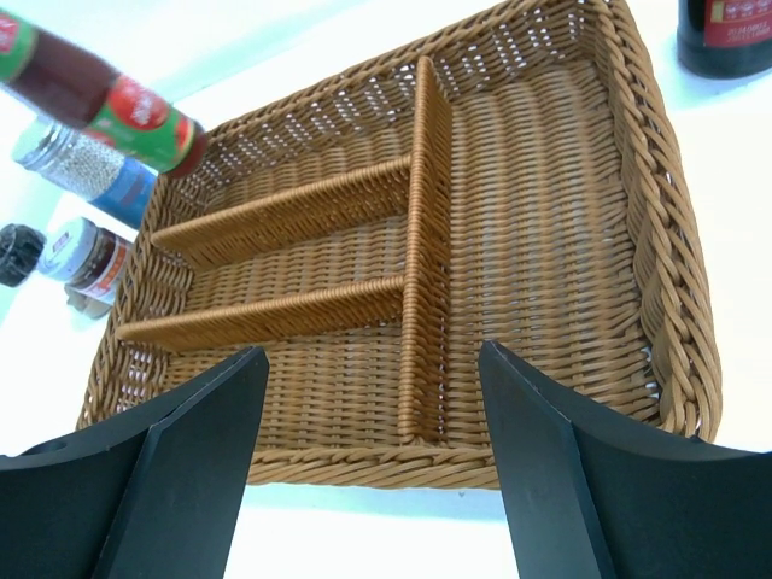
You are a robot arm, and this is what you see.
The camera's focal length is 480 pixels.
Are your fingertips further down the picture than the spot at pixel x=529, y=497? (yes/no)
No
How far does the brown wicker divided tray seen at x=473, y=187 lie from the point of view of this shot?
Approx. 319 millimetres
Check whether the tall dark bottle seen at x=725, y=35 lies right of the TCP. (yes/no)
Yes
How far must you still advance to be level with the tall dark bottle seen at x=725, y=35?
Approx. 185 millimetres
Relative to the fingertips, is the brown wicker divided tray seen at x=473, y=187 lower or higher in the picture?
Higher
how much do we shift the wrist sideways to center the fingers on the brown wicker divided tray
Right by 64 millimetres
